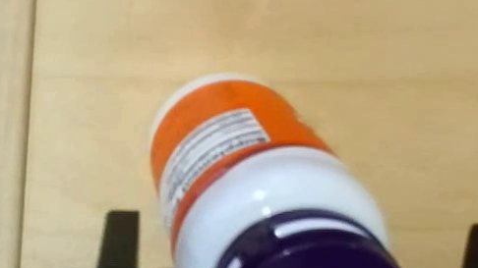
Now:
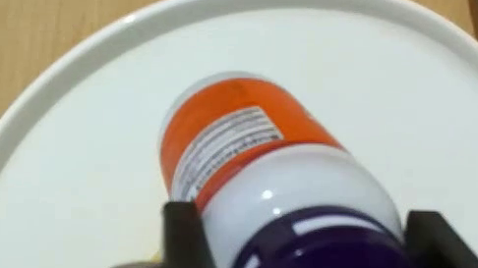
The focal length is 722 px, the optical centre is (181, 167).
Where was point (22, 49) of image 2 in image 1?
out of view
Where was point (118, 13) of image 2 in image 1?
out of view
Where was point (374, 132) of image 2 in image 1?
out of view
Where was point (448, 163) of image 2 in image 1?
out of view
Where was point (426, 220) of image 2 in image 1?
on the gripper
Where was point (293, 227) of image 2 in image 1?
moved
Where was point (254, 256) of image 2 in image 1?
moved
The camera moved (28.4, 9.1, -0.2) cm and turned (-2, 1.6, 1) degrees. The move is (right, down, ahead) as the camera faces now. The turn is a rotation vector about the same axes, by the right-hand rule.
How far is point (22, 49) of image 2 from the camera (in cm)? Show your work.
Match in image 1: out of view, so can't triangulate
Depth by eye ≈ 27.0 cm
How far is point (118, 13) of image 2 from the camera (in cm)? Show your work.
Match in image 1: out of view, so can't triangulate
Depth by eye ≈ 26.9 cm
